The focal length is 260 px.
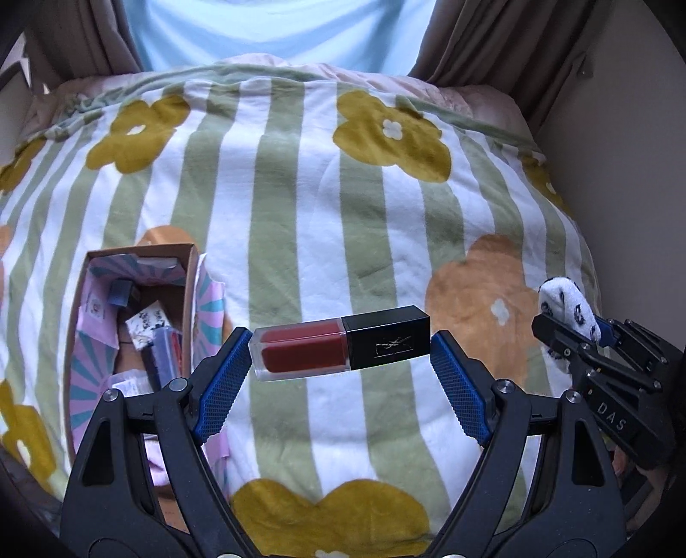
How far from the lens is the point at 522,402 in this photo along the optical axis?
61 mm

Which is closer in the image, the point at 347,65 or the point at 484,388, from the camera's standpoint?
the point at 484,388

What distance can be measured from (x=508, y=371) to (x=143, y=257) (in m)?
0.54

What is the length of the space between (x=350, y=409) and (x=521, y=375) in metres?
0.29

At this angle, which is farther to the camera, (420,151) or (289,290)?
(420,151)

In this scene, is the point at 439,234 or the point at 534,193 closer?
the point at 439,234

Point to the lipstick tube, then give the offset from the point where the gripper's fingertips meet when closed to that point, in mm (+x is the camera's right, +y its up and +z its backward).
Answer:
(341, 348), offset (-1, -2, 21)

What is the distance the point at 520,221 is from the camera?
420mm

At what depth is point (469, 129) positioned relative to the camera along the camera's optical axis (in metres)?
0.59

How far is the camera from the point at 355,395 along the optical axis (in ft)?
1.01

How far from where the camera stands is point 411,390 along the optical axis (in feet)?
1.06

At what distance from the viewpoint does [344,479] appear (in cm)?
23.5

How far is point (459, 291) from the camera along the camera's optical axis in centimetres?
40.2

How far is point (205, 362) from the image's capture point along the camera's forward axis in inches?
3.40

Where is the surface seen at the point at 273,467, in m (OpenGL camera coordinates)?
(-0.083, -0.244, -0.236)

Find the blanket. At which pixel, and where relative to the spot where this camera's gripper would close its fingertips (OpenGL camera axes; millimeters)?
(300, 205), offset (-67, 123, -273)

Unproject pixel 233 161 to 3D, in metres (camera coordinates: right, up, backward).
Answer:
(-0.185, 0.169, -0.393)

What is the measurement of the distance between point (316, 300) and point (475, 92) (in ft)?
2.71

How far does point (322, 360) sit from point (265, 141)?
1.359ft
